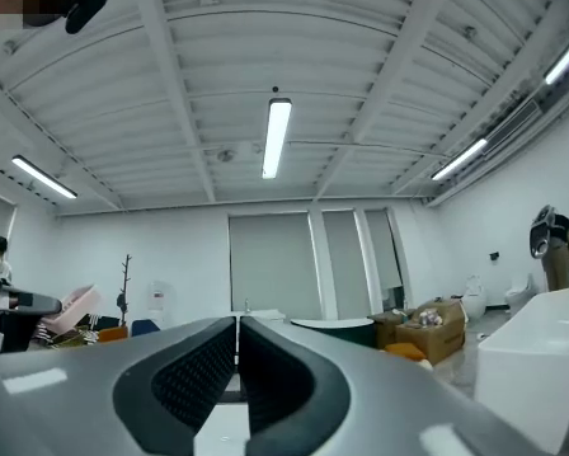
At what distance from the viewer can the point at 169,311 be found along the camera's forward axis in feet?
8.527

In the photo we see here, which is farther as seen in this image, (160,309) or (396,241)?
(396,241)

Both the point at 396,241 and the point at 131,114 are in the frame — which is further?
the point at 396,241

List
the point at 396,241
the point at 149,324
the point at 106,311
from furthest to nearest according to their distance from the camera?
1. the point at 396,241
2. the point at 106,311
3. the point at 149,324

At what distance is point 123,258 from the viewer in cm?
262.6

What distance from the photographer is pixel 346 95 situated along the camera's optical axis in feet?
5.801

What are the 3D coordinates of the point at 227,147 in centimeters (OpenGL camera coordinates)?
(-55.9, 83.4, -182.8)

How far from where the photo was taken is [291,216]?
3705 millimetres

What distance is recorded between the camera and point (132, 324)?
1.557m

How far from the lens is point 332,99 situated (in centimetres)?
179.8

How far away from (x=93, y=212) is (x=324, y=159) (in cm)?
449.4

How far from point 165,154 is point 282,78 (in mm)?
1649

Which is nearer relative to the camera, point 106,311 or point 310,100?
point 310,100

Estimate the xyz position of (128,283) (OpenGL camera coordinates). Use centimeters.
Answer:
(-259.4, -100.9, -252.9)

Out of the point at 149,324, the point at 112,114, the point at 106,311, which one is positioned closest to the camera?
the point at 112,114

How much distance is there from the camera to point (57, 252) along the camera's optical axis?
2.209 metres

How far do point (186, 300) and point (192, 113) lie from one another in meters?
2.724

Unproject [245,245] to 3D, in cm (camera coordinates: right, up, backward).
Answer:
(-67.5, -31.7, -333.4)

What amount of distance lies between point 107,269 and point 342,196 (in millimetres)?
4569

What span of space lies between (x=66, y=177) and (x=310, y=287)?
447.9 cm

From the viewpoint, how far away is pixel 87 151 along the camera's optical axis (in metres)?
1.494

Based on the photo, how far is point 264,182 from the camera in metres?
3.160

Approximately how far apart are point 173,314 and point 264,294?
5.100ft
